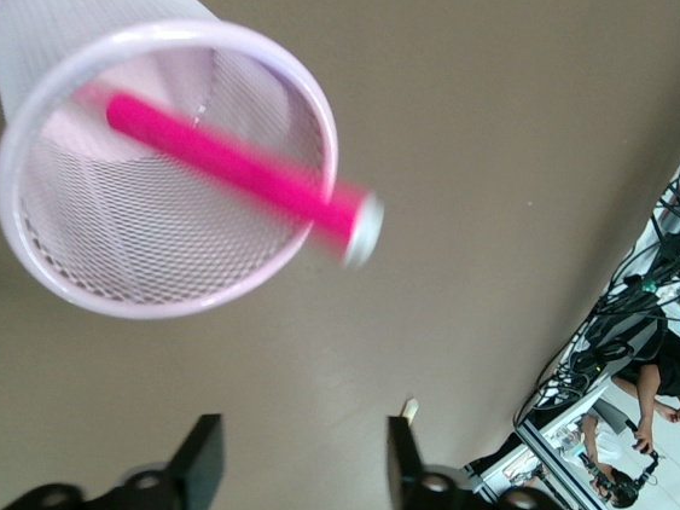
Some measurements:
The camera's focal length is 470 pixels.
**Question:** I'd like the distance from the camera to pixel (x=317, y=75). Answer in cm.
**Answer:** Approximately 24.0 centimeters.

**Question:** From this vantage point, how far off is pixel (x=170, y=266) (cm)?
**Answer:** It's roughly 16.2 centimeters from the lens.

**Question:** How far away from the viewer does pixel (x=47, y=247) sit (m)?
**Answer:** 0.117 meters or so.

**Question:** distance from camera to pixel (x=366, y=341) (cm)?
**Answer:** Maybe 45.3 centimeters.

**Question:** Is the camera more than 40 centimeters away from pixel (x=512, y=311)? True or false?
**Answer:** True

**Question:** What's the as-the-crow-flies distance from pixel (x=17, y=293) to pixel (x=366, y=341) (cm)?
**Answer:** About 30.0 centimeters.

